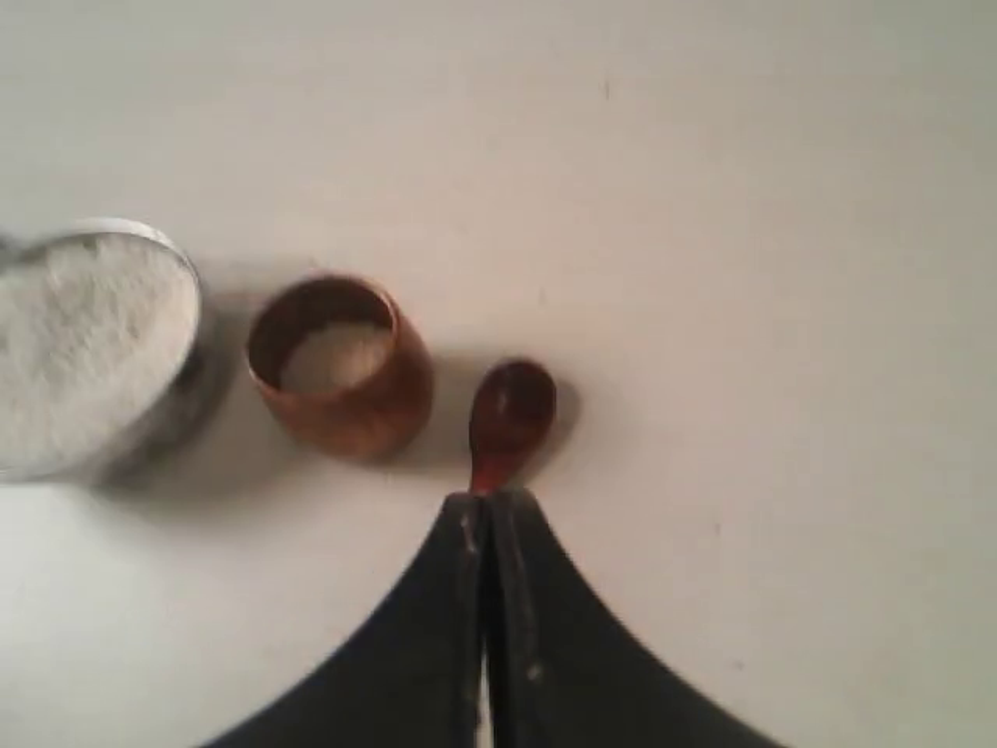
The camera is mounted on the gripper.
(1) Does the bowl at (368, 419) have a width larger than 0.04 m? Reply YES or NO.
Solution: YES
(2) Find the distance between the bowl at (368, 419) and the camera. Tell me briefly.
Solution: It's roughly 0.319 m from the lens.
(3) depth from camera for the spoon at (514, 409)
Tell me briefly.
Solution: The depth is 0.361 m.
